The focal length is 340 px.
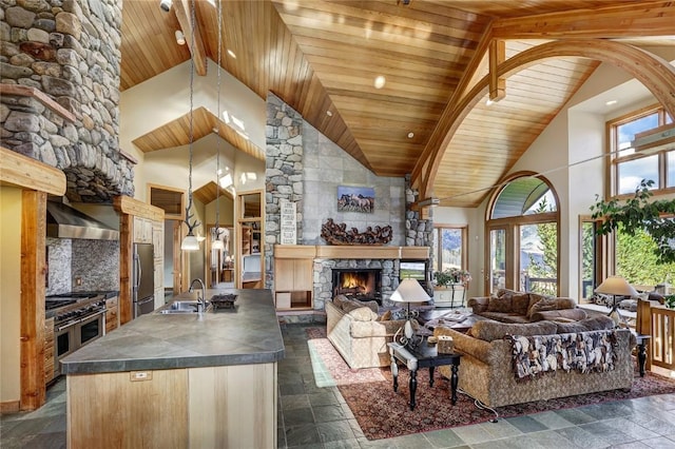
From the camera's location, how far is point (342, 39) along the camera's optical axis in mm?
5332

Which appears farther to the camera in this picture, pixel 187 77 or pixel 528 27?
pixel 187 77

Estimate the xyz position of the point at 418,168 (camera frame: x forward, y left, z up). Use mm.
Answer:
(8445, -2026, 1417)

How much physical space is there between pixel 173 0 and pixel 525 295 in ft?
26.8

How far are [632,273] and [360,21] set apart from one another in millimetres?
7590

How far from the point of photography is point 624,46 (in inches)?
147

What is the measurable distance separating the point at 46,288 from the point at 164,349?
409cm

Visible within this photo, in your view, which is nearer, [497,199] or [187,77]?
[187,77]

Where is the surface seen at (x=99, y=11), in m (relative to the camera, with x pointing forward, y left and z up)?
(4.75, 3.36, 3.02)

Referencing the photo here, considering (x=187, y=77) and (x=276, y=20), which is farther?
(x=187, y=77)

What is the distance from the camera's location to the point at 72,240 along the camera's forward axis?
5.61 m

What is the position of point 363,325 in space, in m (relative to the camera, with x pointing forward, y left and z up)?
(4.71, -0.36, -1.41)

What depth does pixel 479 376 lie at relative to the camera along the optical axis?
3.71 m

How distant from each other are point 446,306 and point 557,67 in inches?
262

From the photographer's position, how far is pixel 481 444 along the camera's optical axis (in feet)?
9.91

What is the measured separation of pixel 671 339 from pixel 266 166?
762 cm

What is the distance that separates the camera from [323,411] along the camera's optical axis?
360cm

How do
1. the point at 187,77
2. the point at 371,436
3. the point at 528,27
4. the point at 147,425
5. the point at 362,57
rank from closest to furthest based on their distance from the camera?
the point at 147,425
the point at 371,436
the point at 528,27
the point at 362,57
the point at 187,77

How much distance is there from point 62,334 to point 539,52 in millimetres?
7418

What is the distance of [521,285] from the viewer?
9.20 metres

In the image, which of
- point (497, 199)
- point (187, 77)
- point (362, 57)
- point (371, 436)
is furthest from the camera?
point (497, 199)

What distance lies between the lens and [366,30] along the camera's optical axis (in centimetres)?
516

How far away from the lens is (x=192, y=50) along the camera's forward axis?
20.1 ft
